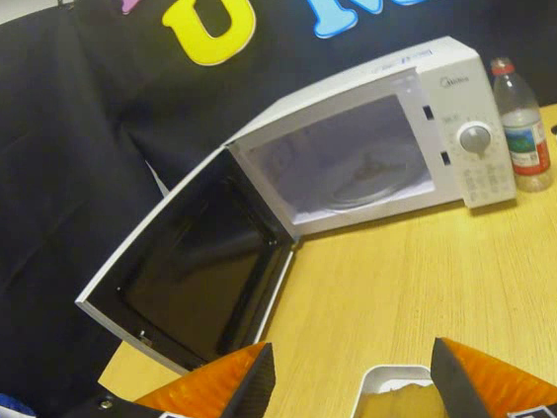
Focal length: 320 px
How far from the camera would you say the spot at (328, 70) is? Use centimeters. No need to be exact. 71cm.
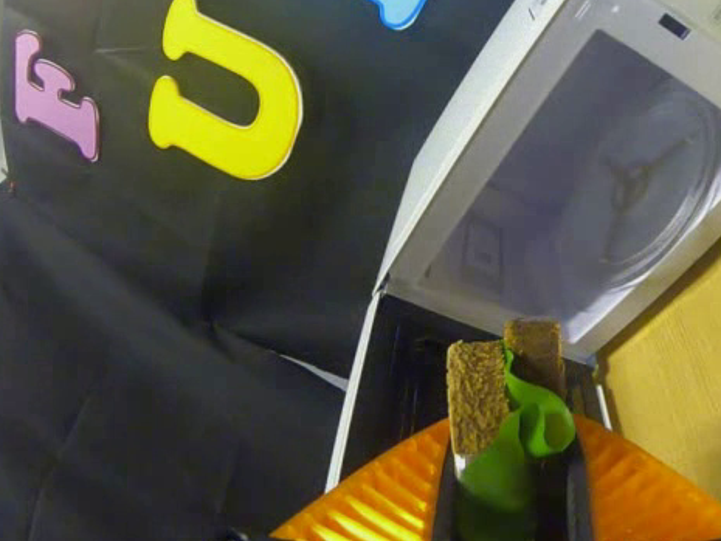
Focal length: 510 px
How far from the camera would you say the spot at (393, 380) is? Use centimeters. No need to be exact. 33cm.
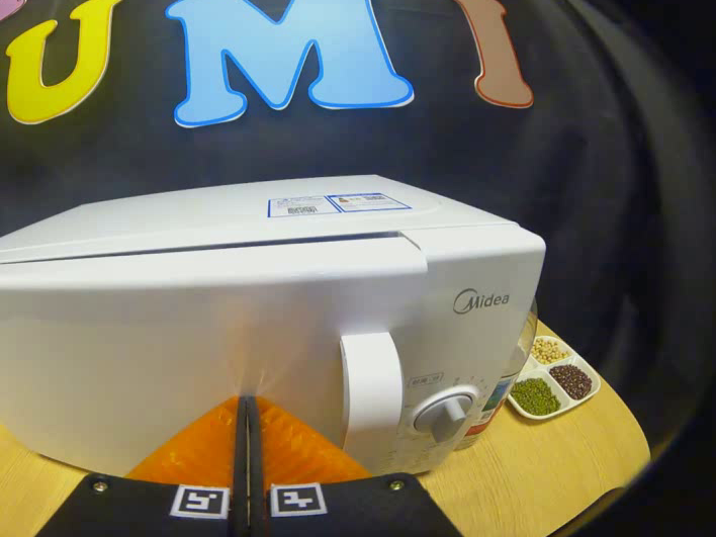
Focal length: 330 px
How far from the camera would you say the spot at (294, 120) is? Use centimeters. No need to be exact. 42cm.
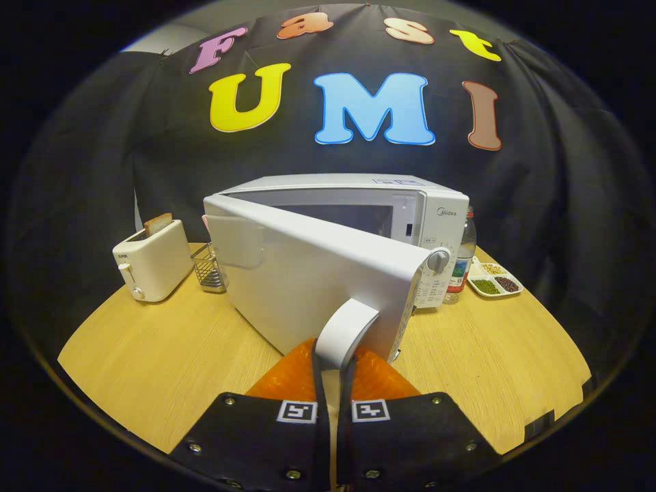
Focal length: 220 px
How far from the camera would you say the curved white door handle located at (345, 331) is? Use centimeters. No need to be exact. 12cm.
